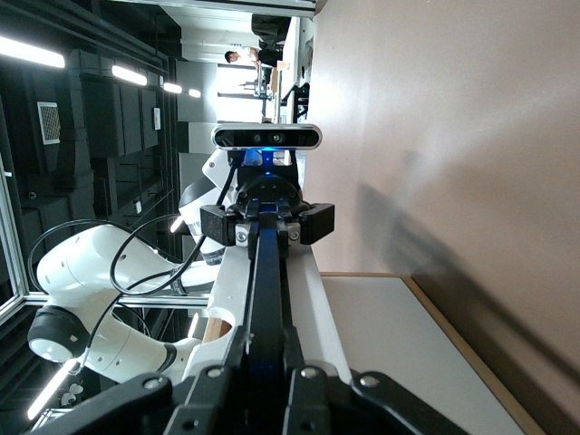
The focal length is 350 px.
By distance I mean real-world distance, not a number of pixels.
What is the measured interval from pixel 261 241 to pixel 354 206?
1.416 ft

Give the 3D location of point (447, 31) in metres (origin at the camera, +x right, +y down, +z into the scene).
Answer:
(0.149, -0.181, 0.335)

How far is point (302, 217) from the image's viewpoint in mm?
306

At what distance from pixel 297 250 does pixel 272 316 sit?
130mm

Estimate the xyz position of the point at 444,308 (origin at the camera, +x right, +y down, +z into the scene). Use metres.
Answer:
(0.144, 0.085, 0.331)

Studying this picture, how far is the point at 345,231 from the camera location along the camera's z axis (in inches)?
28.26

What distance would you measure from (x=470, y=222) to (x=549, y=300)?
9.2 cm

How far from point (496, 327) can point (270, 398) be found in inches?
8.26

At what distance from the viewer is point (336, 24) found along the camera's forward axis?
0.873 metres

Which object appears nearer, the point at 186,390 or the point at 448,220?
the point at 186,390

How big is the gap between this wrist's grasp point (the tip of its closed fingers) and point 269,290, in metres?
0.031

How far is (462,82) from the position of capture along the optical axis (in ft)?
1.002

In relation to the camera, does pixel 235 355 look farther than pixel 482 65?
No

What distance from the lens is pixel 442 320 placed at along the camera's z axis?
32.1cm

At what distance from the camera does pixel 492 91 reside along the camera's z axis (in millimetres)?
267

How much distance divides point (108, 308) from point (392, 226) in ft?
1.491

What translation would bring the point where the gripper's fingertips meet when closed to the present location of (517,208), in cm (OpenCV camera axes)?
(16.6, -6.7, 7.7)

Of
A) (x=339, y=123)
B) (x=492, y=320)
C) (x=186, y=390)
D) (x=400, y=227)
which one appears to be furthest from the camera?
(x=339, y=123)

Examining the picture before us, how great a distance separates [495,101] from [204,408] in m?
0.283

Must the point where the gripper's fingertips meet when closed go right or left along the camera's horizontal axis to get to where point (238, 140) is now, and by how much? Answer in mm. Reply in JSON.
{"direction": "left", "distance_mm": 43}

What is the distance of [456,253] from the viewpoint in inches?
12.33

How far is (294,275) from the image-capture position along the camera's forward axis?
0.827ft

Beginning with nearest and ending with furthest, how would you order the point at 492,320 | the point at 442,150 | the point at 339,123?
the point at 492,320 < the point at 442,150 < the point at 339,123

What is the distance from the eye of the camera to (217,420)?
0.286 feet

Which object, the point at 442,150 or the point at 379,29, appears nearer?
the point at 442,150

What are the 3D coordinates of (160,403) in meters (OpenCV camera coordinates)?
(-0.039, 0.055, 0.104)

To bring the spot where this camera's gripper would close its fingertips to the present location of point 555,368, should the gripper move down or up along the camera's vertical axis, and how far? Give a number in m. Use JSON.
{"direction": "down", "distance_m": 0.030}
